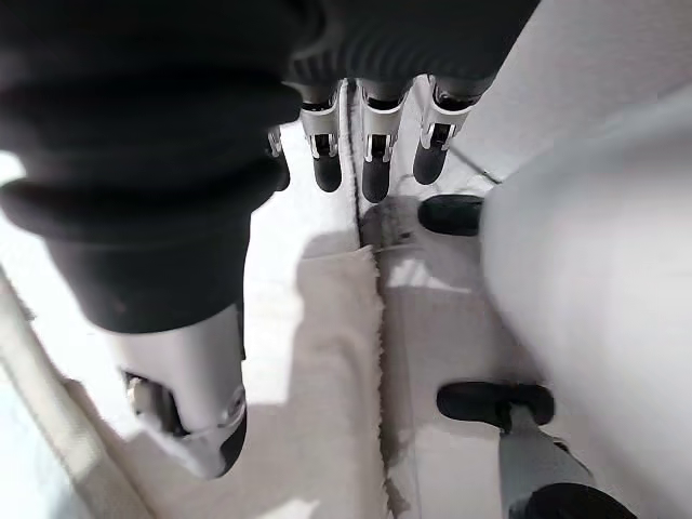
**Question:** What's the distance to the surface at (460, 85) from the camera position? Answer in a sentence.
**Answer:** In this image, the depth of the surface at (460, 85) is roughly 10.7 centimeters.

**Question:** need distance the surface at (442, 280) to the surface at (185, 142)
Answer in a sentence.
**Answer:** The surface at (442, 280) and the surface at (185, 142) are 58.2 centimeters apart.

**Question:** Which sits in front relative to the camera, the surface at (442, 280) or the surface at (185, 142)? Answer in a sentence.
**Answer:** Of the surface at (442, 280) and the surface at (185, 142), nearest the camera position is the surface at (185, 142).

